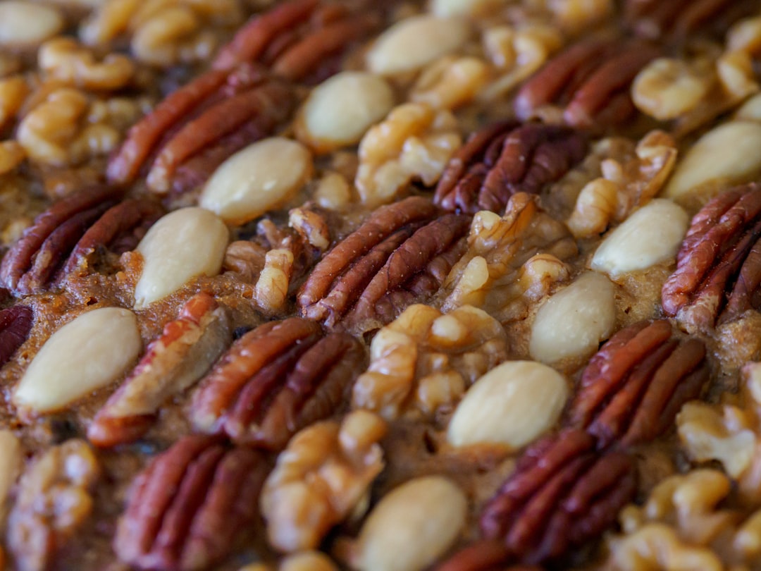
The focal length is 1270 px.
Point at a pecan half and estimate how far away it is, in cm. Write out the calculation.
Position in the image: (202, 127)
Endpoints: (110, 180), (283, 82)
Span in pixels = sqrt((283 - 110)^2 + (180 - 82)^2) = 199 px
True span: about 3.3 cm
Depth = focal length * true span / span in pixels = 1270 * 3.3 / 199 = 21.1 cm
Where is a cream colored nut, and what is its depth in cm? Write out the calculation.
Position in the image: (79, 359)
Endpoints: (16, 405), (136, 320)
Span in pixels = sqrt((136 - 16)^2 + (405 - 320)^2) = 147 px
True span: about 2.1 cm
Depth = focal length * true span / span in pixels = 1270 * 2.1 / 147 = 18.1 cm
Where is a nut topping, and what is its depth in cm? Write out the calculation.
Position in the image: (277, 383)
Endpoints: (193, 421), (359, 343)
Span in pixels = sqrt((359 - 193)^2 + (421 - 343)^2) = 183 px
True span: about 2.5 cm
Depth = focal length * true span / span in pixels = 1270 * 2.5 / 183 = 17.3 cm
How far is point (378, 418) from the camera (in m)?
0.171
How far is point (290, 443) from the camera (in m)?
0.167
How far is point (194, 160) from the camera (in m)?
0.205
